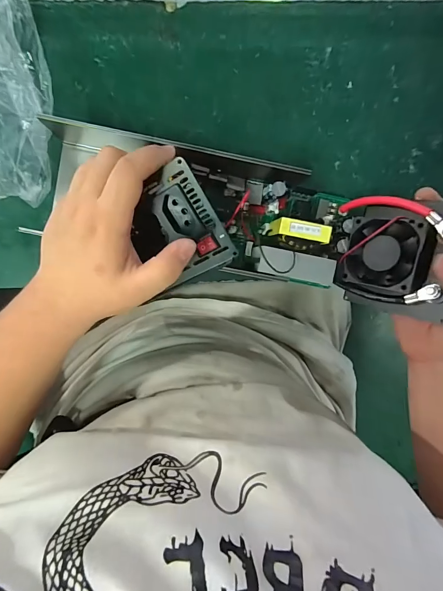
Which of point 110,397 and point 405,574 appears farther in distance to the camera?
point 110,397

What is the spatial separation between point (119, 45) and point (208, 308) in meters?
0.317

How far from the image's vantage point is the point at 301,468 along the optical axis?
0.786 ft

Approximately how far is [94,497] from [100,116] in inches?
13.00

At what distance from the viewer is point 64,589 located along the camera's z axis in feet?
0.525

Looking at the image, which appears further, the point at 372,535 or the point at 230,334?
the point at 230,334

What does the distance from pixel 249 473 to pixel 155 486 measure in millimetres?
64

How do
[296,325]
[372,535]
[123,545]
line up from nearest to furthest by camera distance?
[123,545], [372,535], [296,325]

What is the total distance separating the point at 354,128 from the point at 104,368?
38.1cm

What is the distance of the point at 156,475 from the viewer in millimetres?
219

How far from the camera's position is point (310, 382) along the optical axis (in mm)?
437

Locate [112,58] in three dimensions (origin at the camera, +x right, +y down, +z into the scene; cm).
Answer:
(-11.2, -24.1, 32.3)

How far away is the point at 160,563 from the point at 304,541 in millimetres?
83

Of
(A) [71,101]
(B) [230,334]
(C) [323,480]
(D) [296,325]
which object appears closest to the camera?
(C) [323,480]

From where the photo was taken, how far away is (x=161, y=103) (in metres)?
0.332

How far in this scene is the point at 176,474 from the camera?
22.5 cm

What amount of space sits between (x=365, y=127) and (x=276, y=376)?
0.920ft

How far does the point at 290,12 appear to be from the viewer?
335mm

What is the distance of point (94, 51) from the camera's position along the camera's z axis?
12.60 inches

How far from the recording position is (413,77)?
1.179 ft

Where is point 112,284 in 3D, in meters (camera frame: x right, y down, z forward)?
(-0.078, -0.008, 0.229)

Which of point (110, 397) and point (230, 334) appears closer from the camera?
point (110, 397)

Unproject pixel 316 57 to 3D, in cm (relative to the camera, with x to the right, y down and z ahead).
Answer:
(9.7, -24.7, 34.5)
